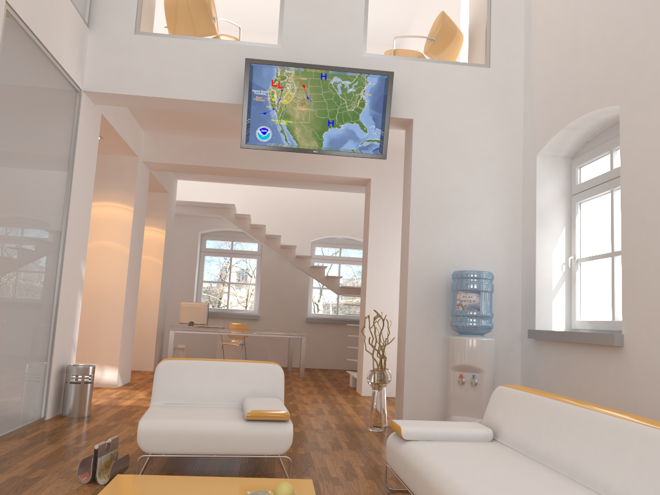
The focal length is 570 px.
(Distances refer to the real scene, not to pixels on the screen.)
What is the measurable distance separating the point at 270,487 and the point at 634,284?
8.78ft

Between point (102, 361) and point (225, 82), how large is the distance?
3939mm

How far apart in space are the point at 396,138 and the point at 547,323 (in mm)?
3329

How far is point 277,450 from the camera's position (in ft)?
11.3

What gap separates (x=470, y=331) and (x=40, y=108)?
400cm

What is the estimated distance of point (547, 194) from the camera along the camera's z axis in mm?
5339

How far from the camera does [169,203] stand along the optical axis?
9896 millimetres

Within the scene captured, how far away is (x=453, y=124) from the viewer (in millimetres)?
5657

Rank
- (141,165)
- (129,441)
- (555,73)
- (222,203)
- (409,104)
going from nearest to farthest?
(129,441) < (555,73) < (409,104) < (141,165) < (222,203)

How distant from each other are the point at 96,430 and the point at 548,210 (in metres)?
4.40

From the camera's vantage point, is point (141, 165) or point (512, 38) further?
point (141, 165)

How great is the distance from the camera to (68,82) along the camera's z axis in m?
5.04

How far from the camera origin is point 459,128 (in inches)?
223

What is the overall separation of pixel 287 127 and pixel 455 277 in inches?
82.2

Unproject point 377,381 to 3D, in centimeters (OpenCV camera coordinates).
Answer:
(43, 123, 525)

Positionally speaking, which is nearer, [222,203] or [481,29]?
[481,29]

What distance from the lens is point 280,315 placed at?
38.1 ft

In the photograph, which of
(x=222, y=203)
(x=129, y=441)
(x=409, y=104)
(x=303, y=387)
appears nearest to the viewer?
(x=129, y=441)

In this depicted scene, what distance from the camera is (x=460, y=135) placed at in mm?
5651

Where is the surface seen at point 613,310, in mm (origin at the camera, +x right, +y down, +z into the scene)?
(2269, 502, 4568)

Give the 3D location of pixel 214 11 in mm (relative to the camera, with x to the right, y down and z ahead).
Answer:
(-1123, -2306, 5580)

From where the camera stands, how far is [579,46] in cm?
471
